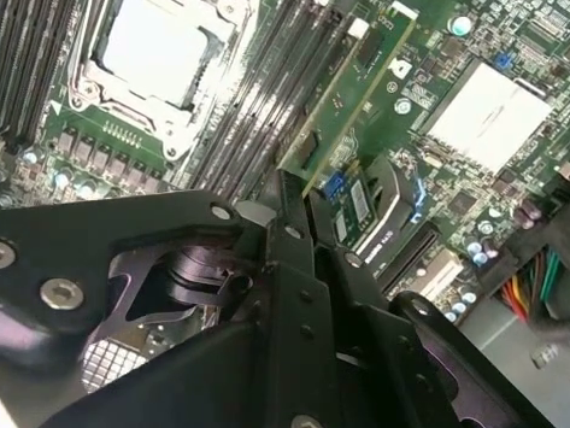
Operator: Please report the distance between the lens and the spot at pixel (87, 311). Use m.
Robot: Around 0.071 m.
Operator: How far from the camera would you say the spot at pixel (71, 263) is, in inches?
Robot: Around 3.1 in.
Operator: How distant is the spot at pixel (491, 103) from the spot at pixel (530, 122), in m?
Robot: Around 0.023 m.
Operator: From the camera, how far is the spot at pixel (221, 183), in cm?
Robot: Around 26.9 cm.
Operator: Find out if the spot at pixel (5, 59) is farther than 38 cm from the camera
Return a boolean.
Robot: False
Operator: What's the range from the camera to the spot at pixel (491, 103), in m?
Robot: Around 0.233 m.
